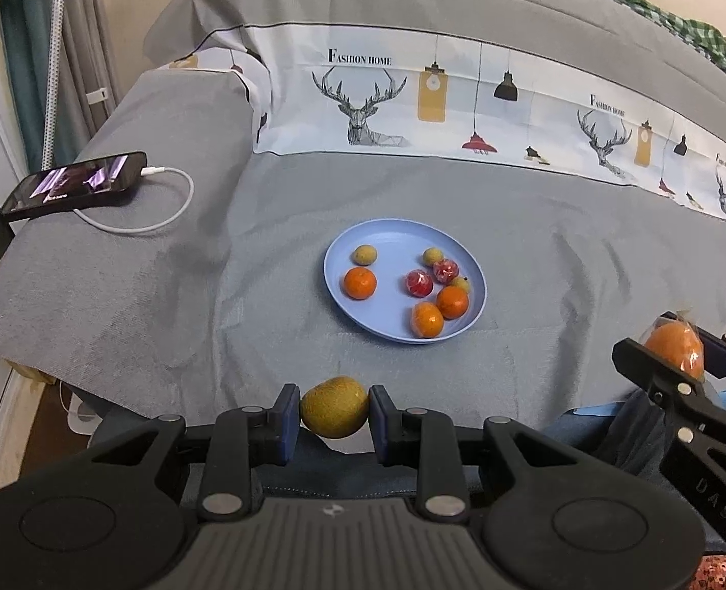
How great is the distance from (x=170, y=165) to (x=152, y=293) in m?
0.154

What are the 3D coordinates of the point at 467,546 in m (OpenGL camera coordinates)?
(0.017, -0.040, -0.049)

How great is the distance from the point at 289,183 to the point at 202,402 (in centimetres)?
39.9

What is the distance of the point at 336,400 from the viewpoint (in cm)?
13.7

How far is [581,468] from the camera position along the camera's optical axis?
66mm

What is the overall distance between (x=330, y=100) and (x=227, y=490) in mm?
765

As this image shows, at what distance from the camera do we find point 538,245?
54.7 cm

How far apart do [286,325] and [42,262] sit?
25.8 centimetres

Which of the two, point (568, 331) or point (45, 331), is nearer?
point (45, 331)

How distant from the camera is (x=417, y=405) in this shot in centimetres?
36.4

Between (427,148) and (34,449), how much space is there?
1216 millimetres

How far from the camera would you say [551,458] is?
0.079 meters

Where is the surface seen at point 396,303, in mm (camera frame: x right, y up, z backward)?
(39, -9, -440)

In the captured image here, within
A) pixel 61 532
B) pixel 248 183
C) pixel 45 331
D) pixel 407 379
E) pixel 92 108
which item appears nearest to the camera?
pixel 61 532

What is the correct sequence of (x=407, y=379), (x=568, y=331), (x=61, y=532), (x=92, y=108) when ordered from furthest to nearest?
(x=92, y=108) > (x=568, y=331) > (x=407, y=379) > (x=61, y=532)

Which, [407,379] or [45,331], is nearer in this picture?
[45,331]

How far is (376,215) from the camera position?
54.3 centimetres

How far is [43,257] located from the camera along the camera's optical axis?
22.5 centimetres

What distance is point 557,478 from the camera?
0.064 meters

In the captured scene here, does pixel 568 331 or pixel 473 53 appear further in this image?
pixel 473 53

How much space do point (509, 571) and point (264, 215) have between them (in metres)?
0.534

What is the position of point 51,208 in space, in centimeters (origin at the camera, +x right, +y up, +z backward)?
(-28.3, 8.2, -25.4)

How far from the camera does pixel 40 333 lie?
19.0 cm
